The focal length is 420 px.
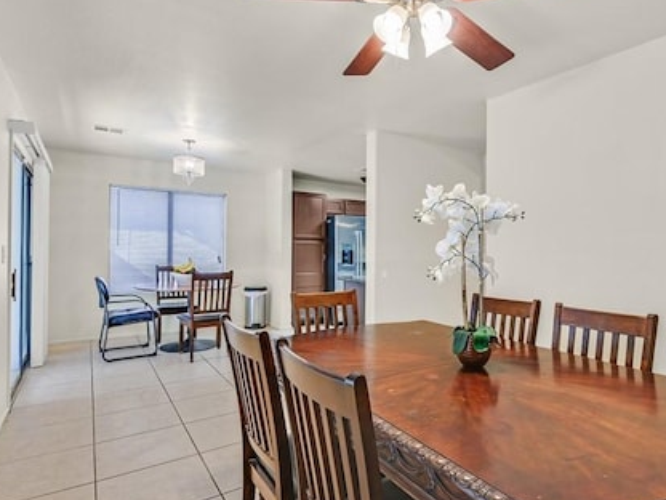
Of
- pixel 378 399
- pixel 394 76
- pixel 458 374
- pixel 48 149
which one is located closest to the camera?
pixel 378 399

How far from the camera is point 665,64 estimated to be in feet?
6.86

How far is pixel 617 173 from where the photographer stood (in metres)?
2.32

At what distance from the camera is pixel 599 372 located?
1396mm

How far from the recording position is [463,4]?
1.97 m

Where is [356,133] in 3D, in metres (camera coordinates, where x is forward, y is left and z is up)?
(4.25, -0.27, 1.18)

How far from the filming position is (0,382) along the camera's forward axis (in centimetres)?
303

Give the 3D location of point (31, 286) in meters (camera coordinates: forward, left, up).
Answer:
(4.54, 2.89, -0.35)

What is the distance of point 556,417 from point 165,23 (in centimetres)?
254

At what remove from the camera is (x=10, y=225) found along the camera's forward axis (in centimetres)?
313

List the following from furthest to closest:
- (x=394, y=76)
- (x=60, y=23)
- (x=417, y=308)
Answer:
(x=417, y=308), (x=394, y=76), (x=60, y=23)

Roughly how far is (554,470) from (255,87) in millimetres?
3031

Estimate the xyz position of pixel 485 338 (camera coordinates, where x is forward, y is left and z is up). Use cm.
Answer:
(145, -55, -32)

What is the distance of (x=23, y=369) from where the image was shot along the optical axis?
169 inches

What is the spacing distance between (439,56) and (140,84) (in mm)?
2144

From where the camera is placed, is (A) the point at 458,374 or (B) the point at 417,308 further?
(B) the point at 417,308

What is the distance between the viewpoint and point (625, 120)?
2.28m

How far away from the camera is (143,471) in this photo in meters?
2.43

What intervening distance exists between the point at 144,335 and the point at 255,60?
4448 millimetres

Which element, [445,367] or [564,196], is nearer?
[445,367]

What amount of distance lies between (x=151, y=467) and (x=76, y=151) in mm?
4490

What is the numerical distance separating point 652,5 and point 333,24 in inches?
62.1

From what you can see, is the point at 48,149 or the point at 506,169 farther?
the point at 48,149
